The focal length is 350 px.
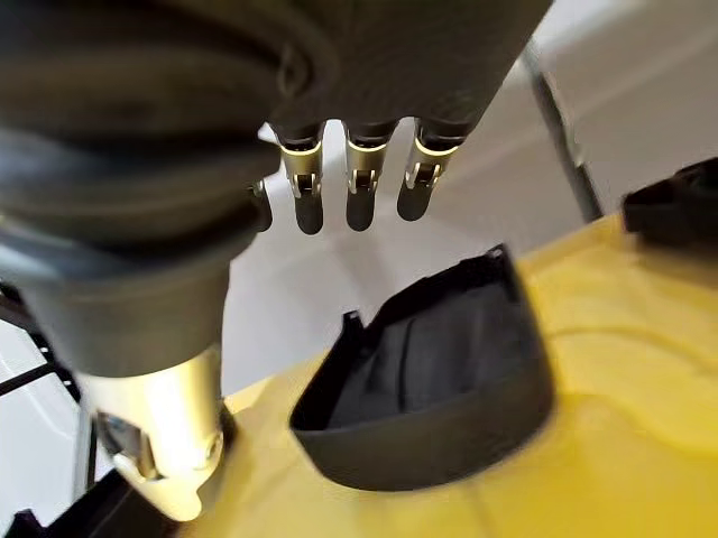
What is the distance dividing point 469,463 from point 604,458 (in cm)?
6.4

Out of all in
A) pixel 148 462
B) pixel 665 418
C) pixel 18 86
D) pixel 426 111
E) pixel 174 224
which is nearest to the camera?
pixel 18 86

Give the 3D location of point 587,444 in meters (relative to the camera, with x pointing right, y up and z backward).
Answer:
(0.128, -0.082, -0.184)

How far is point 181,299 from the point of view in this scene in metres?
0.07

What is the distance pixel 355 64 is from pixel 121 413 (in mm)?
105

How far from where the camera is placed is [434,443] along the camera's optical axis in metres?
0.19

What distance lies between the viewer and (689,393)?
179 mm

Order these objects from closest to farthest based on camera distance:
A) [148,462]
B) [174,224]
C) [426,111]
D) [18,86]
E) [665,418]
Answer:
1. [18,86]
2. [174,224]
3. [426,111]
4. [148,462]
5. [665,418]

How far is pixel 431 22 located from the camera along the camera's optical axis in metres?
0.06

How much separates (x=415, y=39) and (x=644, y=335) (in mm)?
250

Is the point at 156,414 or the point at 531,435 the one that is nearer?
the point at 156,414

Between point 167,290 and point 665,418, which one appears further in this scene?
point 665,418

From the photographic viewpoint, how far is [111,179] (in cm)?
5.2

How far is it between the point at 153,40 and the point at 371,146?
0.375 ft

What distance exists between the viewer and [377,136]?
0.14 meters

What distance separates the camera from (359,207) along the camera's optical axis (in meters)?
0.19

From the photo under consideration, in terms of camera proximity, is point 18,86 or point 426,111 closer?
point 18,86

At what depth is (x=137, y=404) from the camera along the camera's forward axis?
97mm

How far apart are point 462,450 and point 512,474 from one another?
0.03 meters

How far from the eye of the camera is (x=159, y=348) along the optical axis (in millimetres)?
85

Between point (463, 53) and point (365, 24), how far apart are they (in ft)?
0.07

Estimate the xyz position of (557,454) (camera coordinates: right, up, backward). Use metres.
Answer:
(0.114, -0.089, -0.187)

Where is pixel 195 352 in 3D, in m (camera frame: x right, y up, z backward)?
(-0.038, -0.017, -0.092)
